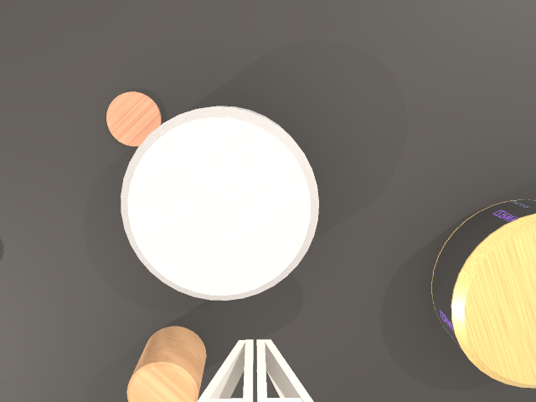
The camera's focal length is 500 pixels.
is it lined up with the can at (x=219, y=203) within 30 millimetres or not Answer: yes
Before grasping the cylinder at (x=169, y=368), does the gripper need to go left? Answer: yes
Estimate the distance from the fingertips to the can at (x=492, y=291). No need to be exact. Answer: about 15 centimetres
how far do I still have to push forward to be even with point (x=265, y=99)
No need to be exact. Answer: about 15 centimetres
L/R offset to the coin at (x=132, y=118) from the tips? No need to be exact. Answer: 6 centimetres to the left
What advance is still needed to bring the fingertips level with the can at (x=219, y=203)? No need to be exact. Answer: about 11 centimetres
